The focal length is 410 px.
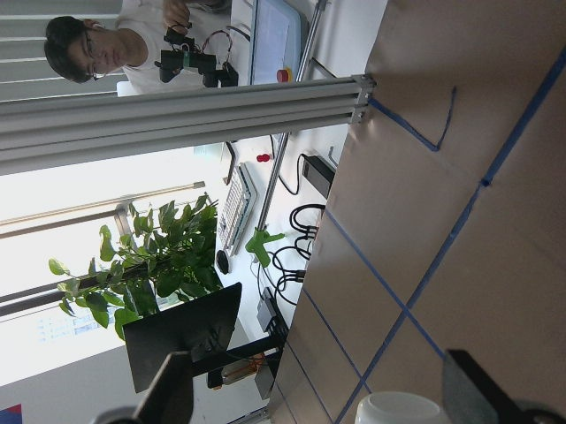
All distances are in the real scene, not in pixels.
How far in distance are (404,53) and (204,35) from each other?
3.429 ft

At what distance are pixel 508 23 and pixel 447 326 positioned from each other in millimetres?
374

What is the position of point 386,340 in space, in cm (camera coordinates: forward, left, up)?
(68.8, -17.0, -21.5)

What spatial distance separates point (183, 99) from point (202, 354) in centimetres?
100.6

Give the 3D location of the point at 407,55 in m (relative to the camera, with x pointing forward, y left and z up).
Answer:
(0.514, -0.153, 0.196)

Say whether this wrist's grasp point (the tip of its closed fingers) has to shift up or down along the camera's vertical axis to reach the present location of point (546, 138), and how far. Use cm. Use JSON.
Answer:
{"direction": "up", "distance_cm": 12.8}

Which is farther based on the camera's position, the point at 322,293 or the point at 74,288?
the point at 74,288

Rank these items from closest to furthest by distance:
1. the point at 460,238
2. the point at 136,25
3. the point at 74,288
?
1. the point at 460,238
2. the point at 136,25
3. the point at 74,288

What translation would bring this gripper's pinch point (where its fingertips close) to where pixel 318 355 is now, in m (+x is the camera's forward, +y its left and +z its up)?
(0.771, -0.065, -0.268)

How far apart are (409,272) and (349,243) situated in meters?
0.143

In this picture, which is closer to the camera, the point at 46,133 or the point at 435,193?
the point at 46,133

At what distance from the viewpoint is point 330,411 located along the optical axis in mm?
946

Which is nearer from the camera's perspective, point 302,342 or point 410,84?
point 410,84

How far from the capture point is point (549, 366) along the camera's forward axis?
0.434m

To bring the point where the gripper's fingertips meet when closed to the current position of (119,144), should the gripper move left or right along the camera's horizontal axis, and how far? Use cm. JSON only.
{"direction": "left", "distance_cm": 19.2}

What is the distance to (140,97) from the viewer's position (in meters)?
0.445

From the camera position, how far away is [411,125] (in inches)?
20.94

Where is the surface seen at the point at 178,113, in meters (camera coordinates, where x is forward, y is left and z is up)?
(0.463, 0.120, 0.111)

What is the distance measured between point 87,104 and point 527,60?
43.3cm

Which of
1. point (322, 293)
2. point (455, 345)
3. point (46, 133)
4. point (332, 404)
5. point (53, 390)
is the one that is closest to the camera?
point (46, 133)

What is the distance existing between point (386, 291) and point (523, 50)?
395mm

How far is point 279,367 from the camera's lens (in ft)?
3.881

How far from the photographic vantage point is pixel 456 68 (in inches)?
17.95

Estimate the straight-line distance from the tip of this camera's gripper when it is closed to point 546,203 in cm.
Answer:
34.8

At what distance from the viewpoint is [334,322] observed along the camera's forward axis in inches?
32.80

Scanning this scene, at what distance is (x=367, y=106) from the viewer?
590 millimetres

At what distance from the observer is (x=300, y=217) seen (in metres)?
0.951
